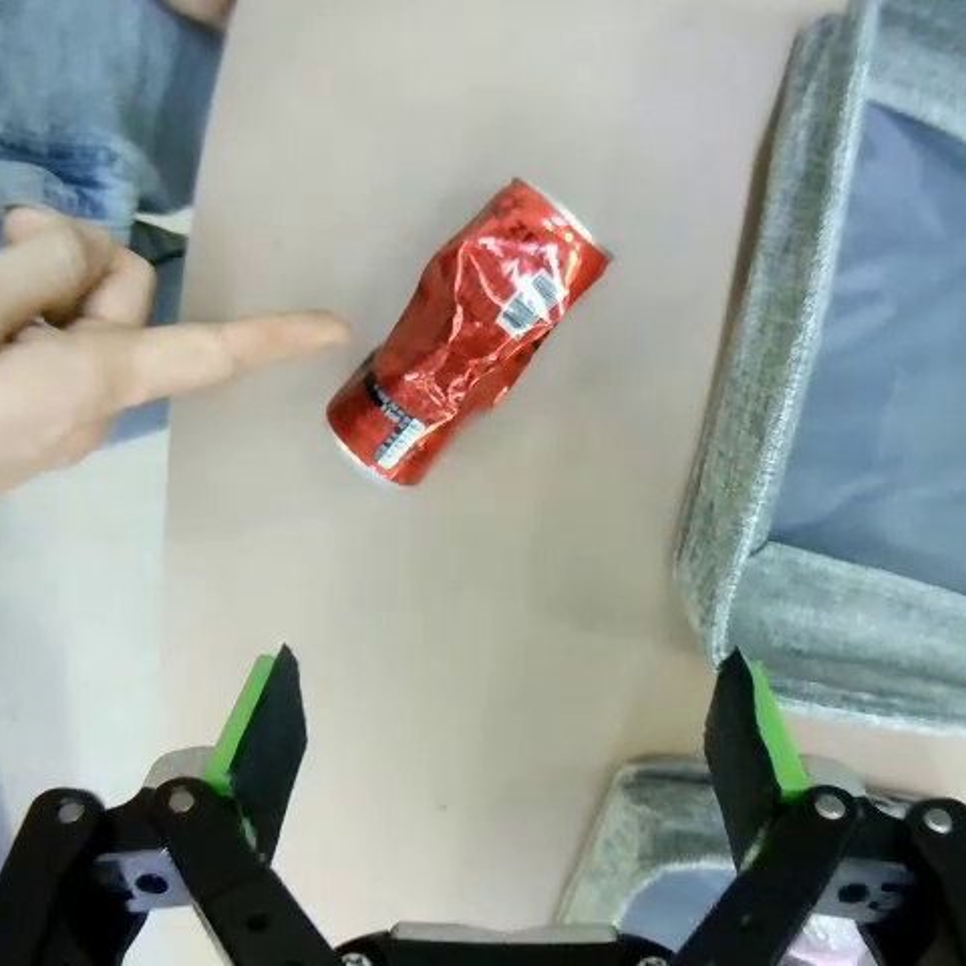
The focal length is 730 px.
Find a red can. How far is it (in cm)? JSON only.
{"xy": [506, 280], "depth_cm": 25.6}
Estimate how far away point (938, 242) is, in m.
0.264
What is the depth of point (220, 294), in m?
0.320
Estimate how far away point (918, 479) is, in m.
0.295
